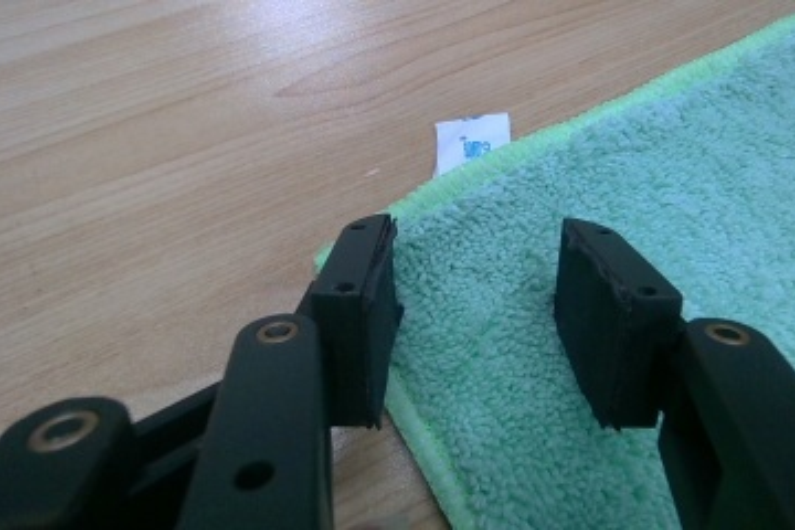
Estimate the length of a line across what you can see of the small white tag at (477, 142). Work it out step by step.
Actual size ~ 2.0 cm
Endpoints: (438, 149), (508, 137)
Size in the image = sqrt((508 - 438)**2 + (149 - 137)**2) = 71 px
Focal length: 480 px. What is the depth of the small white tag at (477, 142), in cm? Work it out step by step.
Depth = focal length * actual size / size in the image = 480 * 2.0 / 71 = 13.5 cm
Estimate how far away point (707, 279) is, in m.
0.106
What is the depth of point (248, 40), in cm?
14.5
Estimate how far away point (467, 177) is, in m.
0.114
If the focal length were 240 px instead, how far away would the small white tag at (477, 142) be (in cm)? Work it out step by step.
Depth = focal length * actual size / size in the image = 240 * 2.0 / 71 = 6.8 cm
